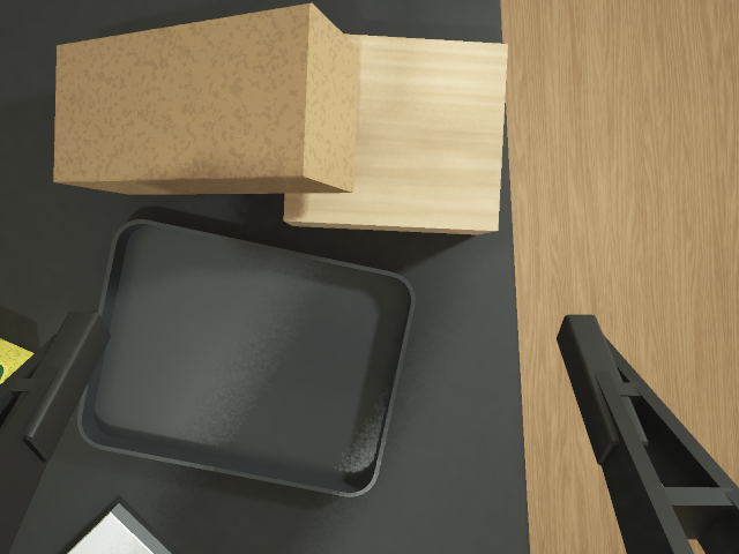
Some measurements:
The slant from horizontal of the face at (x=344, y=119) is 66°.
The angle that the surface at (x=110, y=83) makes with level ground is 24°.
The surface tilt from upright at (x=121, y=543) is 90°.
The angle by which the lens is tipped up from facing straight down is 3°.
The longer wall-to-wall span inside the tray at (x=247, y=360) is 14.4 centimeters.
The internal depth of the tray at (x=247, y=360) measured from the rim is 1.2 centimeters.
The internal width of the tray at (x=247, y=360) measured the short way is 10.9 centimeters.
